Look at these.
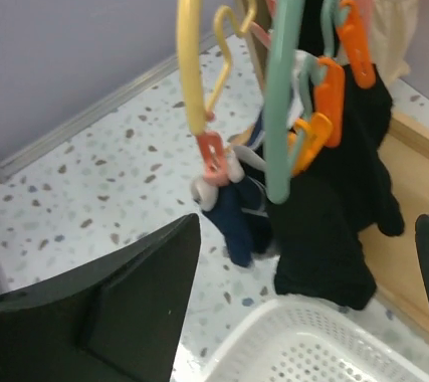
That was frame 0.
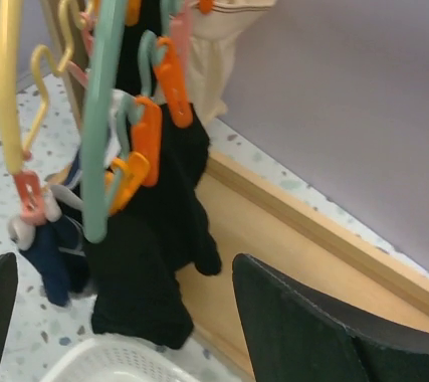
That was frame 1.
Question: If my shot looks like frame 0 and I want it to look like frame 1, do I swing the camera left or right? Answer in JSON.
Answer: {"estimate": "right"}

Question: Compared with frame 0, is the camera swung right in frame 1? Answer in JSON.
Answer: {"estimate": "yes"}

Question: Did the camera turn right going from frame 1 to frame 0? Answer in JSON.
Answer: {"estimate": "no"}

